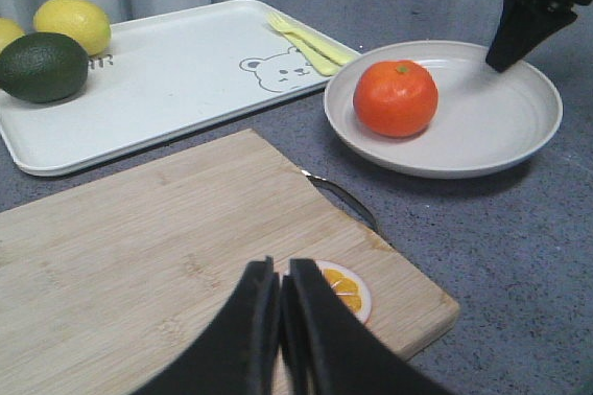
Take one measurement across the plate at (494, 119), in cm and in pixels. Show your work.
Physical span ≈ 19.3 cm
Edge pixels: (325, 109), (562, 109)
Span in pixels = 562 - 325 = 237 px
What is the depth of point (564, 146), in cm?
47.1
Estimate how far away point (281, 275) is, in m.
0.32
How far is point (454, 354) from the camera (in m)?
0.30
